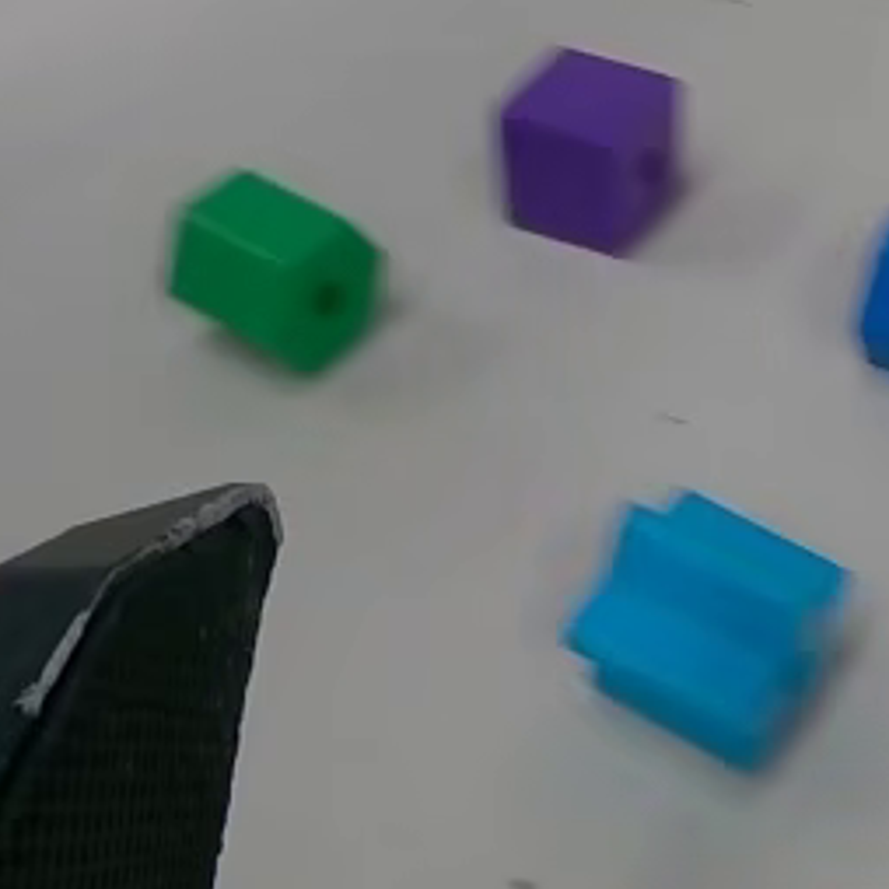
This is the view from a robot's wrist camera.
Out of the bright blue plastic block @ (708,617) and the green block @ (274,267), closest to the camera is the bright blue plastic block.
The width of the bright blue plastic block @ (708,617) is 3.3 cm.
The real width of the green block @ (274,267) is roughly 3.9 cm.
